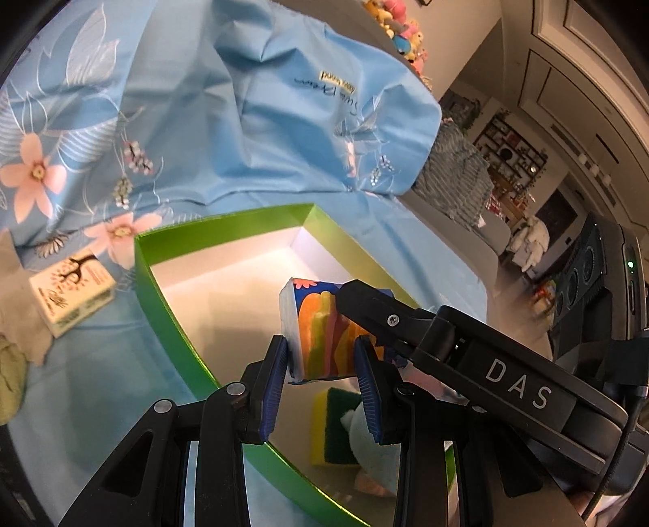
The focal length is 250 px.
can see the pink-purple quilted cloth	Nope.
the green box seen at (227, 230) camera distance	199 mm.
